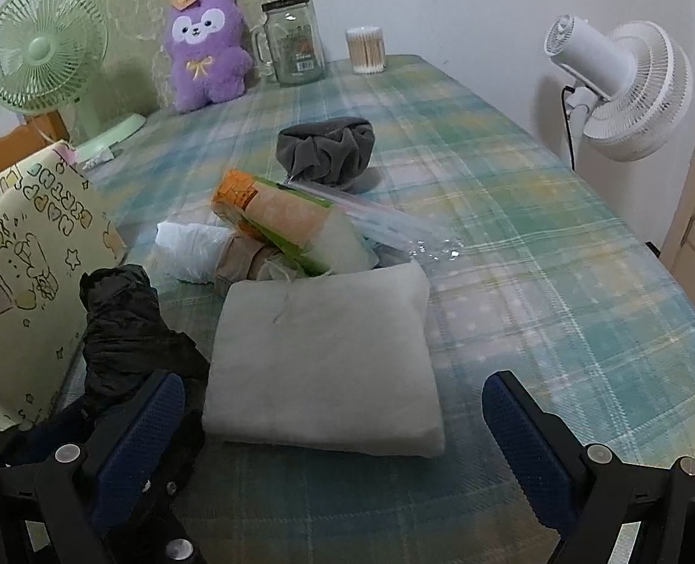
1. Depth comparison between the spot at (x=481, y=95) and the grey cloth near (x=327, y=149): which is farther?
The spot at (x=481, y=95) is farther.
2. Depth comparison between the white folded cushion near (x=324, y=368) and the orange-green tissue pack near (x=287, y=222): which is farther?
The orange-green tissue pack is farther.
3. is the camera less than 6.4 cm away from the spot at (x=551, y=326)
no
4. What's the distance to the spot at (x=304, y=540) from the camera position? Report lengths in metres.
0.101 m or so.
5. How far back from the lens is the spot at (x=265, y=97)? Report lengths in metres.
Depth: 0.485 m.
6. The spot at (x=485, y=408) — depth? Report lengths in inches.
That's 4.2 in.
